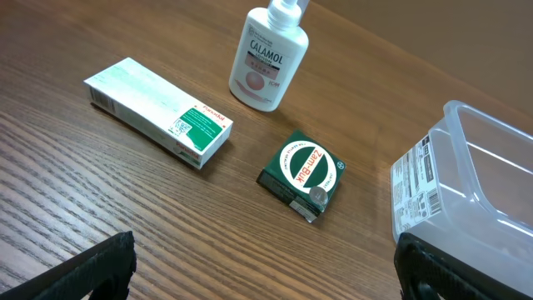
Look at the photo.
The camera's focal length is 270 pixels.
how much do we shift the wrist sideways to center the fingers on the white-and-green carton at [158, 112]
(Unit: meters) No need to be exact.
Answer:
Looks like 0.09 meters left.
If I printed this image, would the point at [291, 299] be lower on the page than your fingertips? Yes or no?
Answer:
Yes.
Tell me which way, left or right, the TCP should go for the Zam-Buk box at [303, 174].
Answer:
Right, no doubt.
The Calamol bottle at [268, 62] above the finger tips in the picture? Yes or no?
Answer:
Yes.
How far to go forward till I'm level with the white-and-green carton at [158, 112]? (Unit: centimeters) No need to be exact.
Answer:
That'd be 15 centimeters.
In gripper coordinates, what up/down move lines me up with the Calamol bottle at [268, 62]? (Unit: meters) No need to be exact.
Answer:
Shift 0.03 meters up.
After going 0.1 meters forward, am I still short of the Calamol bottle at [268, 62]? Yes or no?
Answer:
Yes.
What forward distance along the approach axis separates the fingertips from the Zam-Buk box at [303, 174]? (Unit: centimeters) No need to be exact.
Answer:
Roughly 14 centimeters ahead of the tips.
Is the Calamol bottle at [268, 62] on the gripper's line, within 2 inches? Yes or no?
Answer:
Yes.
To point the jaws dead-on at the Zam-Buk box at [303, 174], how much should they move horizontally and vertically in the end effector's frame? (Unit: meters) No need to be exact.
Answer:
Move the gripper 0.03 meters right and 0.05 meters down.
